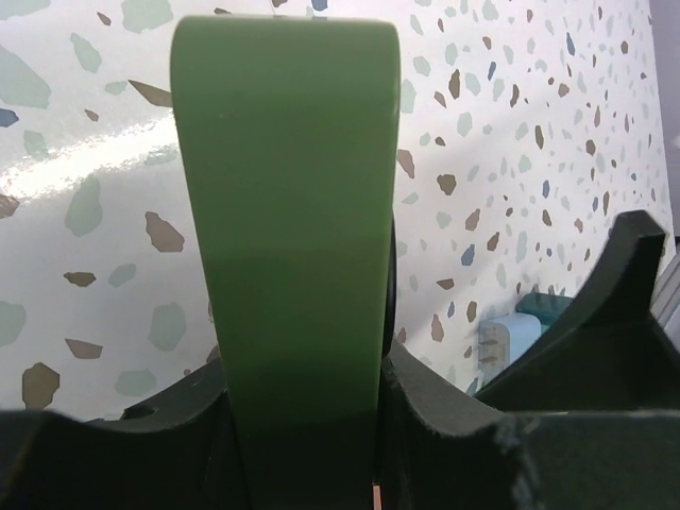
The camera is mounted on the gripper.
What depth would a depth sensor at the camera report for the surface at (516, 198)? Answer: Roughly 338 mm.
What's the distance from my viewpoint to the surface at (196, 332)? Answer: Roughly 189 mm.
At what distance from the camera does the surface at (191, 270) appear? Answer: Roughly 186 mm.
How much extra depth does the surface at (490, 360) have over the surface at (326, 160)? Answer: Roughly 245 mm.
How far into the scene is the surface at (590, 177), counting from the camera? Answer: Roughly 415 mm.
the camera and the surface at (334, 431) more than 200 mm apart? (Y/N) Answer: N.
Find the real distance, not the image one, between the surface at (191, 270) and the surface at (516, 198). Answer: Roughly 264 mm.
